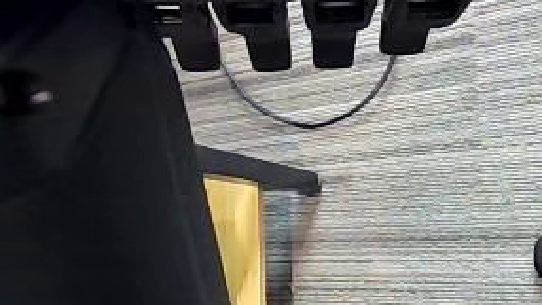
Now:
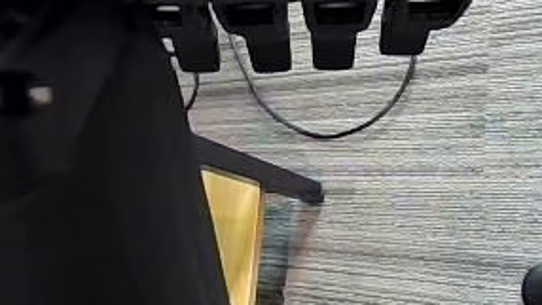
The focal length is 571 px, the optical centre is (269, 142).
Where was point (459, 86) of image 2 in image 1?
[447, 59]
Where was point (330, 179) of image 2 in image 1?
[326, 167]
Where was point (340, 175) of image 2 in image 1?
[335, 163]
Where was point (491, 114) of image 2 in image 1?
[482, 85]
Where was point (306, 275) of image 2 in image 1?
[312, 268]
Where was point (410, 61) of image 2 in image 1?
hidden
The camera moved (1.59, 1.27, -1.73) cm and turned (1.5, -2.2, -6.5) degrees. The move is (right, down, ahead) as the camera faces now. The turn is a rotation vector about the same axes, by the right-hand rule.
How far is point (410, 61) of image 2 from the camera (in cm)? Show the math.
Match in image 1: hidden, so can't triangulate
Depth by eye ≈ 66.9 cm
